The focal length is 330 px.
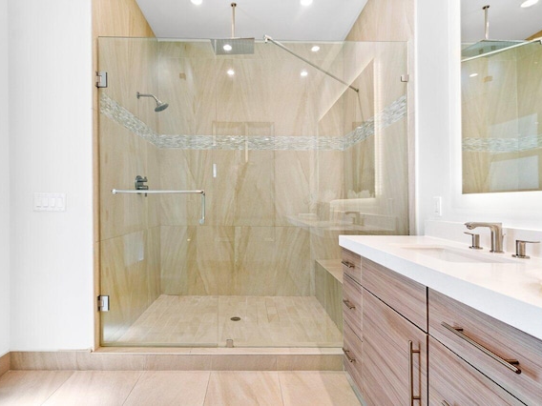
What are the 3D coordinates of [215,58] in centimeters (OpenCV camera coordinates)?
(-42, -108, 243)

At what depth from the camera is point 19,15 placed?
2.03m

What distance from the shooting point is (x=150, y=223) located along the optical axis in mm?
2495

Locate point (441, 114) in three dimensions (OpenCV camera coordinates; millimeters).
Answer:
(1015, -527, 1975)

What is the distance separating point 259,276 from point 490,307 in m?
1.96

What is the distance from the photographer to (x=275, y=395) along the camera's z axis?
1814 millimetres

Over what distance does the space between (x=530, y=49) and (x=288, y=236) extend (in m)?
1.76

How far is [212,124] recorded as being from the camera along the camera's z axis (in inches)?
97.5

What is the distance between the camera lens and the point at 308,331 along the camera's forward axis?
2.32 m

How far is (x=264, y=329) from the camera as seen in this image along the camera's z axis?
231 centimetres

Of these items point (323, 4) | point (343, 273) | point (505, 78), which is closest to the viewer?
point (505, 78)

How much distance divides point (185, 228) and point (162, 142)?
69 cm

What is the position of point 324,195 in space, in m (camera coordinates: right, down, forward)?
(0.41, -0.05, 2.49)

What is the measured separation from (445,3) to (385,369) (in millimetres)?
1997

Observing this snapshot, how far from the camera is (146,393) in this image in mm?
1812

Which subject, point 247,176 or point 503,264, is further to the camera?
point 247,176

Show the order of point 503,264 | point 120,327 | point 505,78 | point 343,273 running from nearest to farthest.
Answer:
1. point 503,264
2. point 505,78
3. point 343,273
4. point 120,327

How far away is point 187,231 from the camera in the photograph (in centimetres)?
251

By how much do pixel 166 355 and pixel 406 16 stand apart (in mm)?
2721

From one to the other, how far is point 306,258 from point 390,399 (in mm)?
1372

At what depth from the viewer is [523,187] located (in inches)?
57.1

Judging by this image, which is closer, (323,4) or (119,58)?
(119,58)

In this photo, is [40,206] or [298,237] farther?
[298,237]
